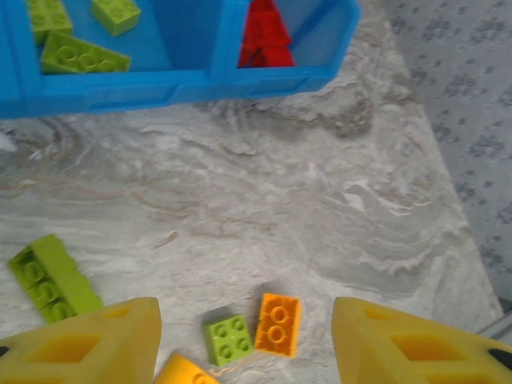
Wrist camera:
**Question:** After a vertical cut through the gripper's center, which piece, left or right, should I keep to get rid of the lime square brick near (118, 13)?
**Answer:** right

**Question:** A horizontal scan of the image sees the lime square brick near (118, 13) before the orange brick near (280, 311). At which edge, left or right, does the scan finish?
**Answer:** right

